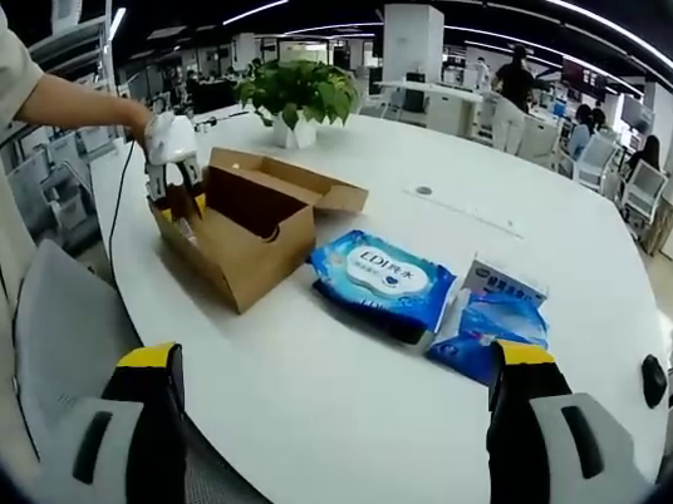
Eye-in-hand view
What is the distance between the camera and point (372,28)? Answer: ~4.312 m
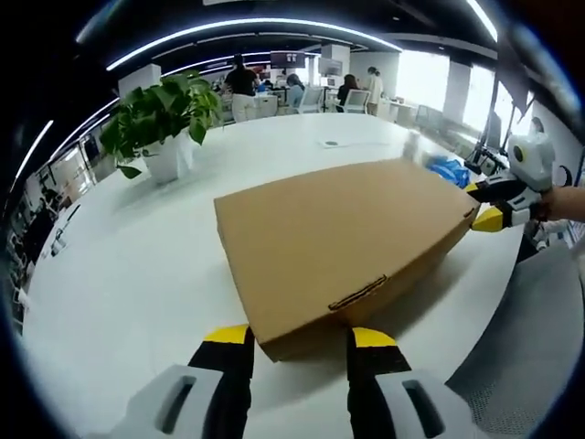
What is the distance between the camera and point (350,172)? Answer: ~0.198 m
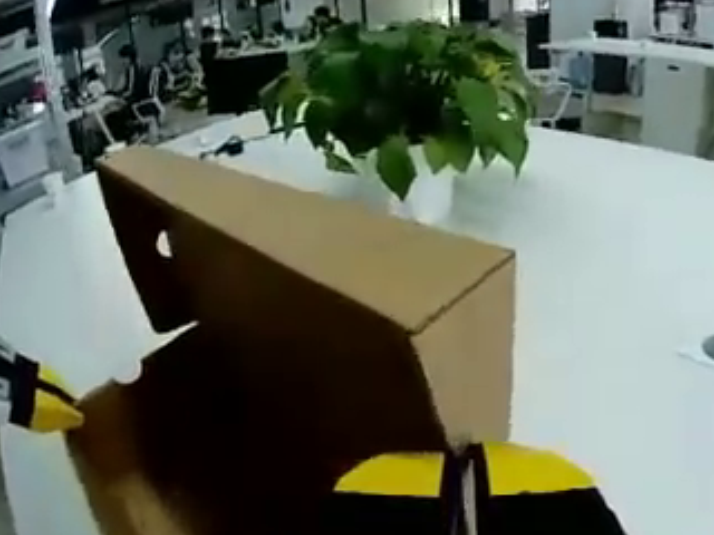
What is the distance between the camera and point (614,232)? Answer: ~0.564 m
